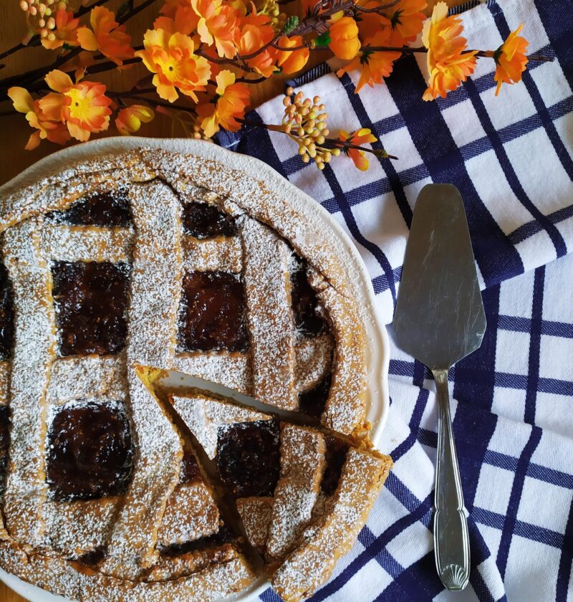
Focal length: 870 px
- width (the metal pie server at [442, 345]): 4.9 cm
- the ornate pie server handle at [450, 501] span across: 1.7 cm
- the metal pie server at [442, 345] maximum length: 24.7 cm
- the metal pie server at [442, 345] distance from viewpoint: 53.5 cm
